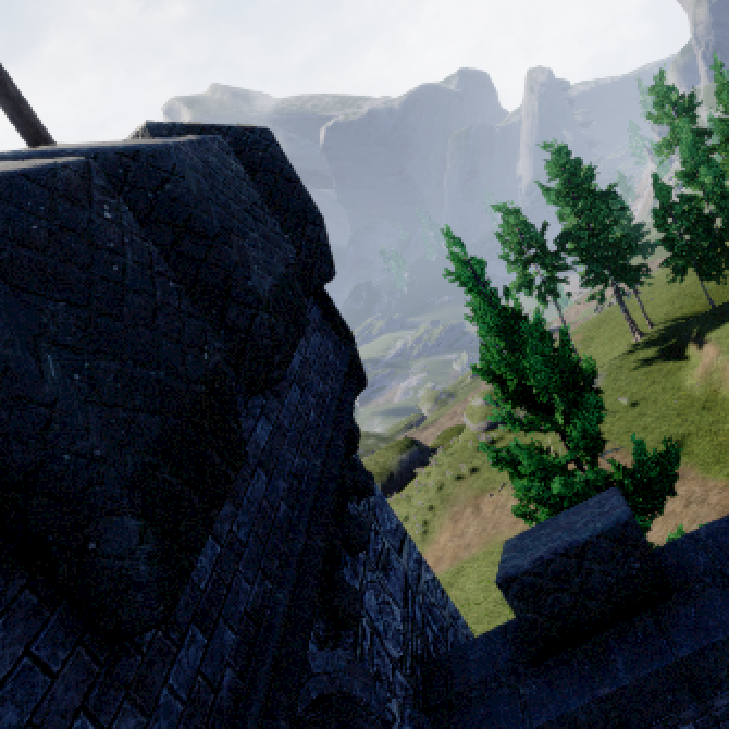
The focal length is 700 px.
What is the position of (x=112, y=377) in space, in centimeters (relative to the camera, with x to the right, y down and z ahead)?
(-95, 4, 295)

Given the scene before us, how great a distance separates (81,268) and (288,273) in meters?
2.87

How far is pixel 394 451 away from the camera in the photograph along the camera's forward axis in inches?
1834

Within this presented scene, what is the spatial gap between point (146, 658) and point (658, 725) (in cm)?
470

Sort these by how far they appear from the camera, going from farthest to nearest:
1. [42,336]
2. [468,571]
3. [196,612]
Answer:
[468,571], [196,612], [42,336]

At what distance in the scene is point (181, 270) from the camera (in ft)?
16.7

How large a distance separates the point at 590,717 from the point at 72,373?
5.19m

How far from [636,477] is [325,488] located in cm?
806

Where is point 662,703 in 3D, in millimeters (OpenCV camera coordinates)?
(2551, 2875, 5754)

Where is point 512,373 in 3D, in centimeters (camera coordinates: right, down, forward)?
(270, 14, 1223)

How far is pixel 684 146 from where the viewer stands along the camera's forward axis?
35.1 metres

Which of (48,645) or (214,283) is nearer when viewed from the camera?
(48,645)

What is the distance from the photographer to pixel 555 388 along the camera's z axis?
11.8 metres

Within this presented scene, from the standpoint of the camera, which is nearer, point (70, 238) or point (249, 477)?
point (70, 238)

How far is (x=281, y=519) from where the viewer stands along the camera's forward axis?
4926 mm

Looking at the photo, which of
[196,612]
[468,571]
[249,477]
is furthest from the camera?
[468,571]

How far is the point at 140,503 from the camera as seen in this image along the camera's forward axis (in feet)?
9.38

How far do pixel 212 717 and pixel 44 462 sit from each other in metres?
1.46

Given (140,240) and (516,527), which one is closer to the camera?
(140,240)

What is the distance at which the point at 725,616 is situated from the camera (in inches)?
221

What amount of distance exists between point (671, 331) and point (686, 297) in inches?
240

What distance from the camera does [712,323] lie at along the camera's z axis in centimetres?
3553

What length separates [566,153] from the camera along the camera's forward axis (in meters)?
37.6
